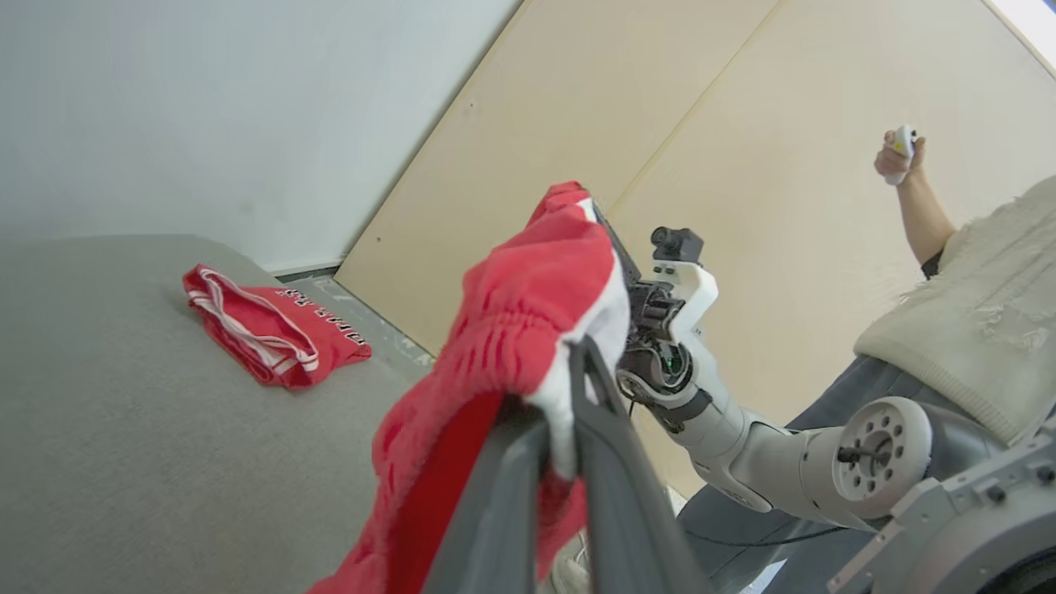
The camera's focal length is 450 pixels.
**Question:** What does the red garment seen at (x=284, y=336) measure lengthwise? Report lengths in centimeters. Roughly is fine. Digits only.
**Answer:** 20

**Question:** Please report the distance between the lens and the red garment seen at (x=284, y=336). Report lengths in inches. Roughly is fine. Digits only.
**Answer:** 21

